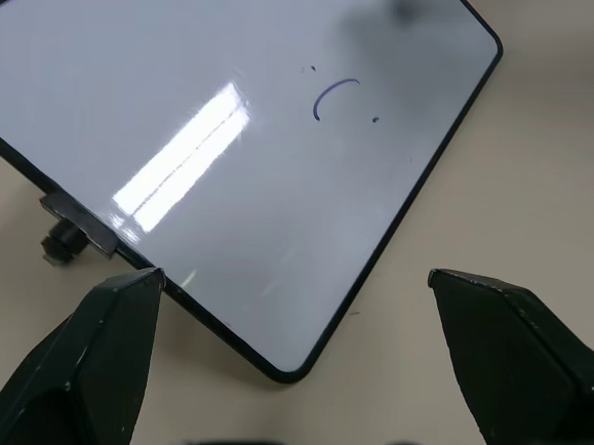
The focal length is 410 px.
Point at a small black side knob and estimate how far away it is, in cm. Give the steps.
Position in the image: (62, 242)
Edges: (49, 231), (75, 257)
Apparent size = √((75 − 49)² + (257 − 231)²) = 37 px
Real size ≈ 1.1 cm
Depth = focal length × real size ÷ apparent size = 410 × 1.1 ÷ 37 = 12.2 cm
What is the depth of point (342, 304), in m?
0.189
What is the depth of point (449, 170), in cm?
24.5
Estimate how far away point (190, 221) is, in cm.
16.7
